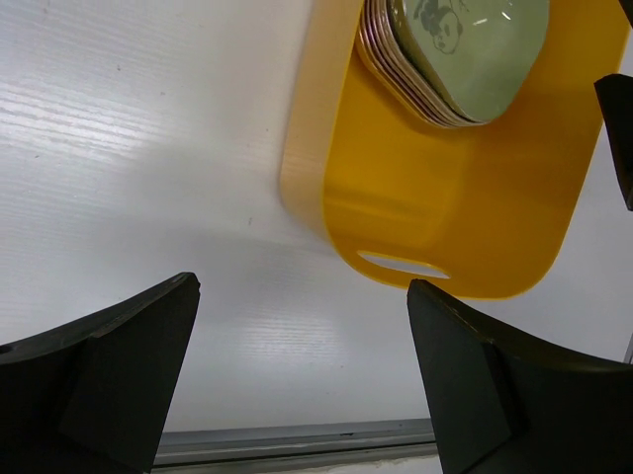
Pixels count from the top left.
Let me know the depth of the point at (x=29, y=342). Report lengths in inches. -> It's 3.2 inches away.
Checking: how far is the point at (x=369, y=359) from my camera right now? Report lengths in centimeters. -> It's about 38.5 centimeters away.
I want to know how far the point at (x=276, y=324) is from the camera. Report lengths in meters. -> It's about 0.337 meters away.
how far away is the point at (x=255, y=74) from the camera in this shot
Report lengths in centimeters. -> I'd say 29.0 centimeters.
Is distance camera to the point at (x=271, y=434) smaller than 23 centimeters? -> No.
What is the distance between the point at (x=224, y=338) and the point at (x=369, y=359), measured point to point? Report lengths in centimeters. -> The distance is about 14.9 centimeters.
